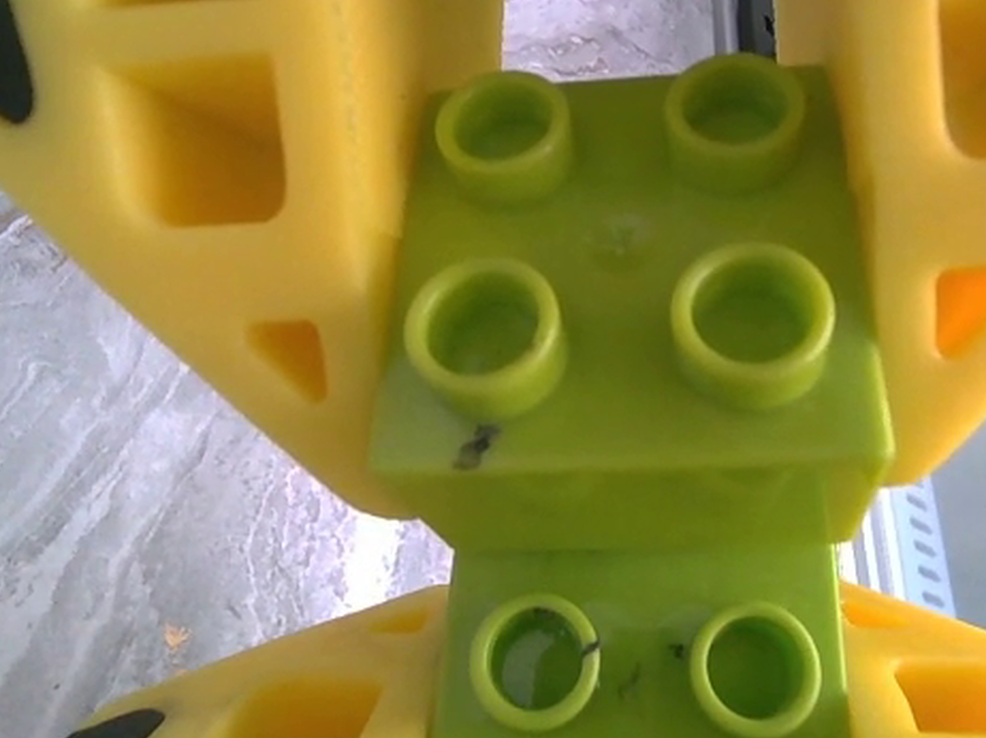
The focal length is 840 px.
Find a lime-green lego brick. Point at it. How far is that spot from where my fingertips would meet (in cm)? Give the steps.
Where the fingertips would meet: pixel (630, 627), depth: about 9.3 cm
Lime-green lego brick: pixel (630, 459), depth: about 5.4 cm
Ahead = object depth - fingertip depth = 5.4 - 9.3 = -3.9 cm
Right of the fingertips: about -0.1 cm
Down from the fingertips: about -2.6 cm
Distance = sqrt(ahead^2 + right^2 + down^2) = sqrt((-3.9)^2 + (-0.1)^2 + (-2.6)^2) = 4.7 cm
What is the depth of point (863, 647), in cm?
7.2
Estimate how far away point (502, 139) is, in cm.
6.3
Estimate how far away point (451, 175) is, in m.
0.060
